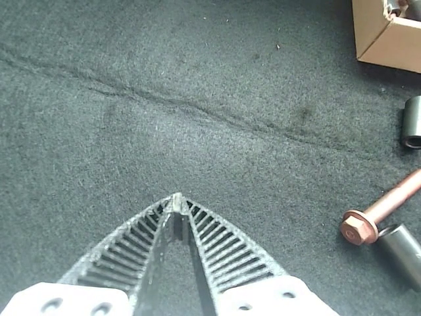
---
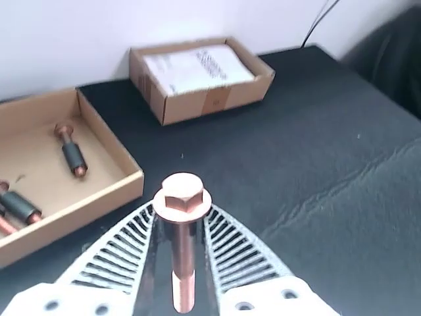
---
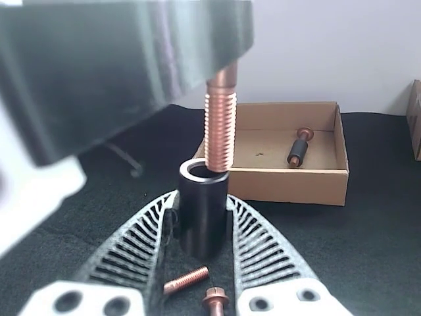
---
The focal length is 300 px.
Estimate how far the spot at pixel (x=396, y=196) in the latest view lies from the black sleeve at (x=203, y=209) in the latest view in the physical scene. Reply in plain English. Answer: I get 272 mm.
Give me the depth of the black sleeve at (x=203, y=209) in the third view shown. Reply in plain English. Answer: 113 mm from the camera.
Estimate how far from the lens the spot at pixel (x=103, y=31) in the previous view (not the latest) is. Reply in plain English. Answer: Roughly 358 mm.
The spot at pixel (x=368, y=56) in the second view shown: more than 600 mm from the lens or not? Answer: Yes.
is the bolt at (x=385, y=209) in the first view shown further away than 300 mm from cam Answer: No.
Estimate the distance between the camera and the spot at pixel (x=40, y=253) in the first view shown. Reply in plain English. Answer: 150 mm from the camera.
